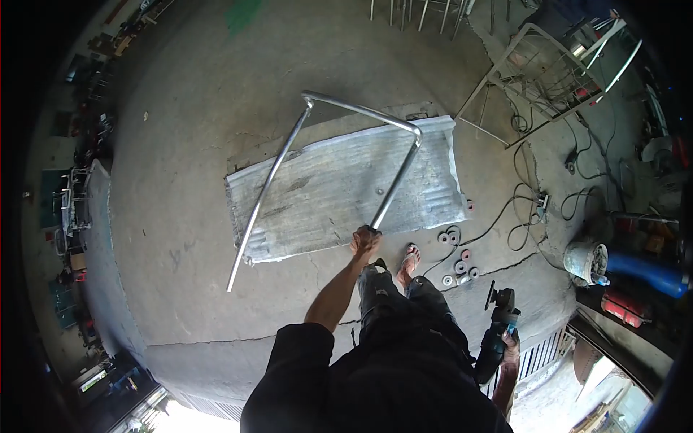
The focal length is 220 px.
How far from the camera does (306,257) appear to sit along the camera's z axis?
1429 millimetres

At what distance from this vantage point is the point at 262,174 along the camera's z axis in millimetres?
774

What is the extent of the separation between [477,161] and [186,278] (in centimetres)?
257.4

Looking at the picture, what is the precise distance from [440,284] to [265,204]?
115.6cm

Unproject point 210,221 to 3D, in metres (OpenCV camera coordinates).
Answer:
(-1.177, -0.084, 1.490)

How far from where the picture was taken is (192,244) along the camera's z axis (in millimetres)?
1534

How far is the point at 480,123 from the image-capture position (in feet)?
3.998

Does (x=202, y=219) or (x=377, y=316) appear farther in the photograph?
(x=202, y=219)

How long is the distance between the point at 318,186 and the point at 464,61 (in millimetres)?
1501

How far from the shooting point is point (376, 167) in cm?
73.1

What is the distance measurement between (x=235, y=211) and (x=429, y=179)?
2.471 feet

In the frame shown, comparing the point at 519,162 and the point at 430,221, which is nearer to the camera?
the point at 430,221

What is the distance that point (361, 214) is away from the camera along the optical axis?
749 mm

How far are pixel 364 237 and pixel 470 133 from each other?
116.5 cm

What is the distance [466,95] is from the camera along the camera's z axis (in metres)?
1.198

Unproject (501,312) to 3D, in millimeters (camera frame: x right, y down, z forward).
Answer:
(337, 190, 414)

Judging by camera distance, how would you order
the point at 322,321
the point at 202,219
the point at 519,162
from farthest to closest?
the point at 202,219
the point at 519,162
the point at 322,321

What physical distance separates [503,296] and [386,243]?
980mm

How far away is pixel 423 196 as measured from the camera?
0.725 m

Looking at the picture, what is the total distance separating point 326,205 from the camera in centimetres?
75.7

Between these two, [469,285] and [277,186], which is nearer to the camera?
[277,186]

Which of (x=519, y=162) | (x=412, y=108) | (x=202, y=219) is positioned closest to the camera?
(x=412, y=108)

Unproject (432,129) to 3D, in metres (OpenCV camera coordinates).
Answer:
(0.264, -0.361, 0.691)
